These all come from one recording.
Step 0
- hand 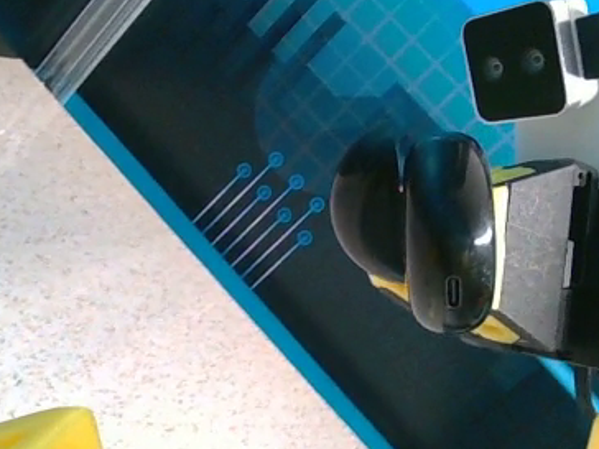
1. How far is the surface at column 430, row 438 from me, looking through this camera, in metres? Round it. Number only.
0.76
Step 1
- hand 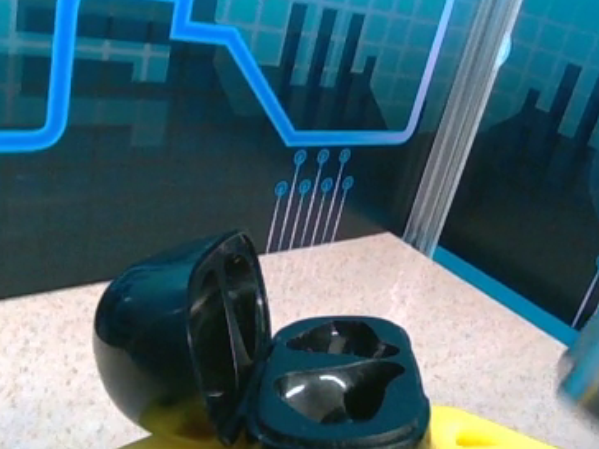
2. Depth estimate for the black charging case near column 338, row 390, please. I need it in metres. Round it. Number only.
0.08
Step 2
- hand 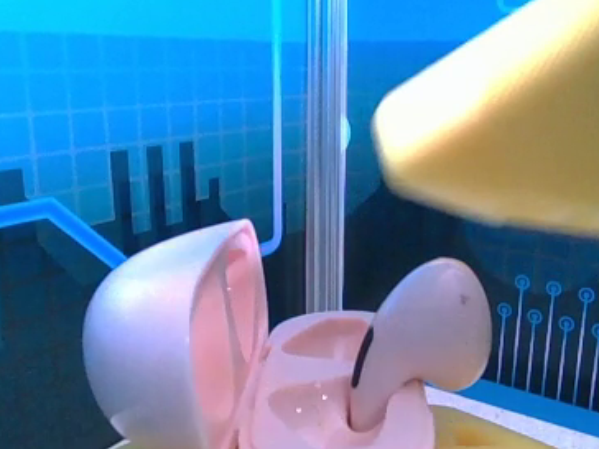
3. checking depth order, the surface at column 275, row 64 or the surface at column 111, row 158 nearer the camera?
surface at column 111, row 158
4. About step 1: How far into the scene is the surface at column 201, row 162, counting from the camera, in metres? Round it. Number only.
0.66
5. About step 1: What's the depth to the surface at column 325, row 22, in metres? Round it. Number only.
0.68
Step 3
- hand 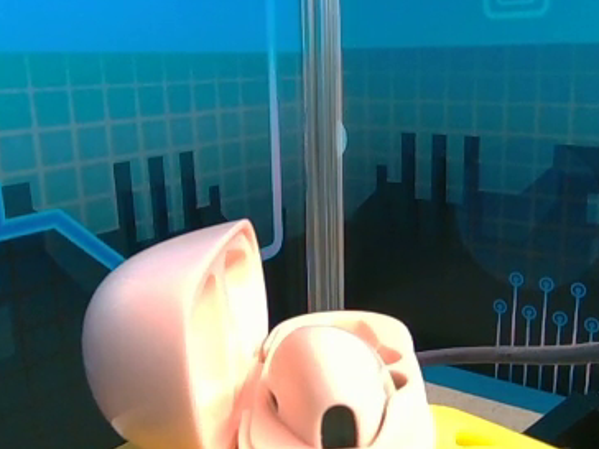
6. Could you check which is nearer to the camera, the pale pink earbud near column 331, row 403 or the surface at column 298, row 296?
pale pink earbud near column 331, row 403
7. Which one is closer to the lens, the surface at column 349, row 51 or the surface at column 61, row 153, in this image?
surface at column 61, row 153
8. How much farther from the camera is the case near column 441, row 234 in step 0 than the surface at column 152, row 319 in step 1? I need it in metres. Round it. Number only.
0.07
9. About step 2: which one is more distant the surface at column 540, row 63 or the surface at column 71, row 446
surface at column 71, row 446
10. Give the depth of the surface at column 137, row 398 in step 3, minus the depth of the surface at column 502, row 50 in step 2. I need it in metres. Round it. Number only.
-0.04
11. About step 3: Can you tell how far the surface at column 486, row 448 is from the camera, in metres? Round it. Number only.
0.07
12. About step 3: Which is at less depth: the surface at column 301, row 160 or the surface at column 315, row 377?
surface at column 315, row 377
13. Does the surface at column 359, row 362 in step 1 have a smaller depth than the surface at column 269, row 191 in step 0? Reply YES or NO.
YES
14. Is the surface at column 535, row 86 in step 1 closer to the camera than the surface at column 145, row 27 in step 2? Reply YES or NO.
NO
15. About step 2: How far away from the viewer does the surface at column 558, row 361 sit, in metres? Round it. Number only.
0.73
